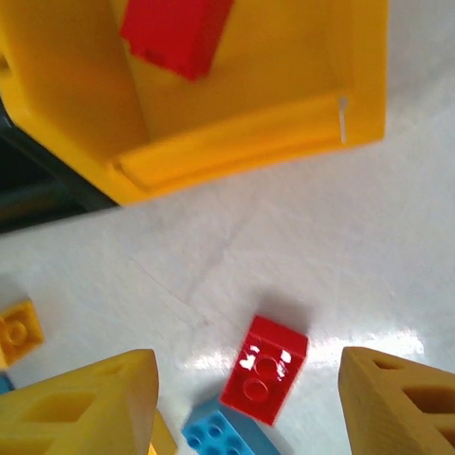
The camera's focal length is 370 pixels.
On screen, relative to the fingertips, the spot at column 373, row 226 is higher.
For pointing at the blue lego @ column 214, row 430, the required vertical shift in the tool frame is down.
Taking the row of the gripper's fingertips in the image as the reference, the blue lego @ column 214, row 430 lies below it.
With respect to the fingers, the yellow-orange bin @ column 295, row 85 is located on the right.
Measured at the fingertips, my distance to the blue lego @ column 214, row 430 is 5.7 inches.
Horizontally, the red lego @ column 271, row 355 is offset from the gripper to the right.
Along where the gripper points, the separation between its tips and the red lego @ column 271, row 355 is 2.8 inches.
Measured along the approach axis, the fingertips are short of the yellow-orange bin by 4.6 inches.
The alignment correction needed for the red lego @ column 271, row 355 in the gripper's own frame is 0.5 inches to the right and 2.7 inches down.
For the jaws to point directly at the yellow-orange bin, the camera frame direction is up.
